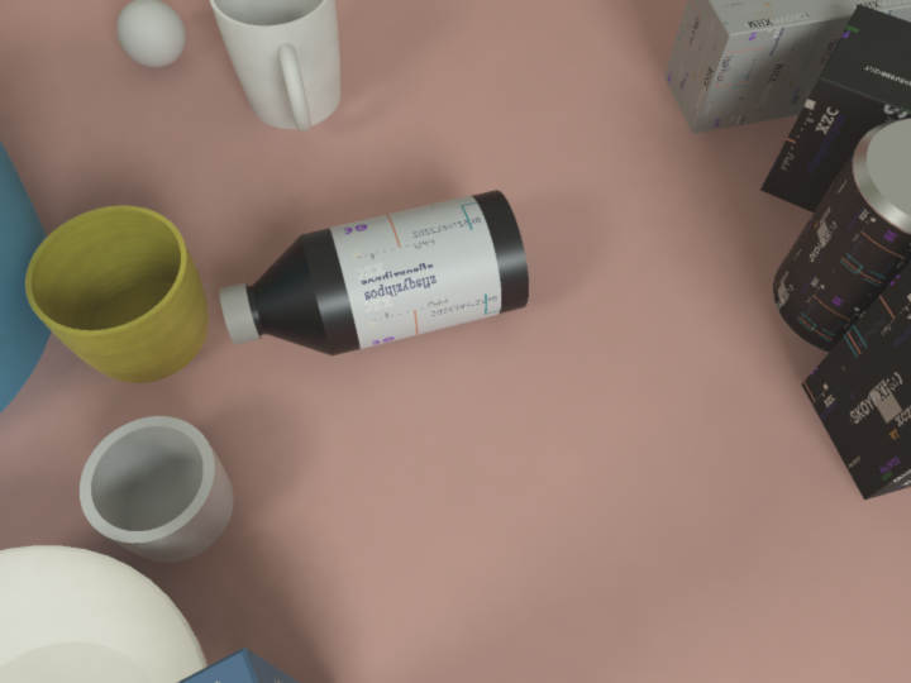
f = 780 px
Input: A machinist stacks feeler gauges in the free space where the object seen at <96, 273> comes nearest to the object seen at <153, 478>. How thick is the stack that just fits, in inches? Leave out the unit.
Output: 1.5
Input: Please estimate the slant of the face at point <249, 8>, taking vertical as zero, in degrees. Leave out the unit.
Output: 3
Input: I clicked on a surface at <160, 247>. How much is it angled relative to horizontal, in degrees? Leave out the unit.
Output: 87
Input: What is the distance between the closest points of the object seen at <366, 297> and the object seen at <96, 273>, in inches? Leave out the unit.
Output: 0.5
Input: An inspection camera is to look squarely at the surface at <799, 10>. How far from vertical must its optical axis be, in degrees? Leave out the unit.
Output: 0
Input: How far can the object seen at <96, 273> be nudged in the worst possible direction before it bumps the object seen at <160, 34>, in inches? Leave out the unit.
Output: 6.3
